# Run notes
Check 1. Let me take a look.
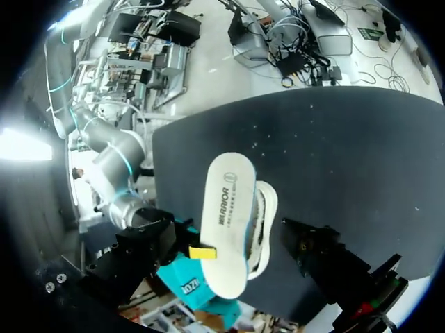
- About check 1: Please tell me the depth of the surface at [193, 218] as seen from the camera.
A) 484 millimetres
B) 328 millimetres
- A)
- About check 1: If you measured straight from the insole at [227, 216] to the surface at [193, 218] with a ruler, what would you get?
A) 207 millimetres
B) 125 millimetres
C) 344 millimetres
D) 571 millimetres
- C)
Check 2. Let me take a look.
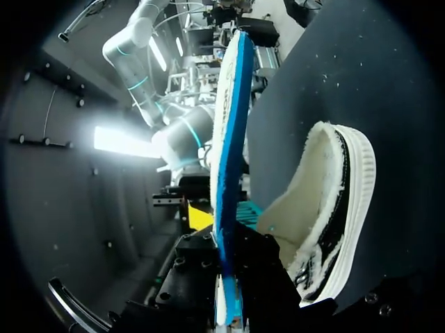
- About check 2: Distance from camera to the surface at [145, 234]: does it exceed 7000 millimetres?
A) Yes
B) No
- B)
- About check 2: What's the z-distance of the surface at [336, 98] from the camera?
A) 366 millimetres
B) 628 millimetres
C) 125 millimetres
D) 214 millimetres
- C)
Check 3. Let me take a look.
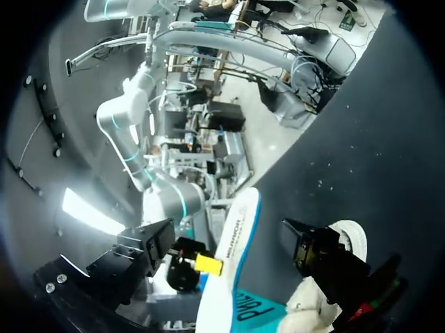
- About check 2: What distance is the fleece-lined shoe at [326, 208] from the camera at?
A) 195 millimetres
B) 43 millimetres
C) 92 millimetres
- C)
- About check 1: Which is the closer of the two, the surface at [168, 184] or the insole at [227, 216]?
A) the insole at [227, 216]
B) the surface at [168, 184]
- A)
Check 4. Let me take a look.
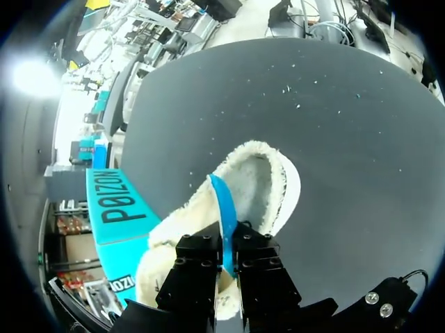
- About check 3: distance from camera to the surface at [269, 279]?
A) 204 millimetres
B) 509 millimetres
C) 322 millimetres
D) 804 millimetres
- C)
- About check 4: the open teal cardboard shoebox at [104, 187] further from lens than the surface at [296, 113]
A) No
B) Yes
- B)
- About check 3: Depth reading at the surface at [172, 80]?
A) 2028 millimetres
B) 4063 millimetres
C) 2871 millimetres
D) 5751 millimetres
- B)
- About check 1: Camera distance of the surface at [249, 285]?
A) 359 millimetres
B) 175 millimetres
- A)
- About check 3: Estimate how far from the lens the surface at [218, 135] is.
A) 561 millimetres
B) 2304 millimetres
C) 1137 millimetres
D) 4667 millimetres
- B)
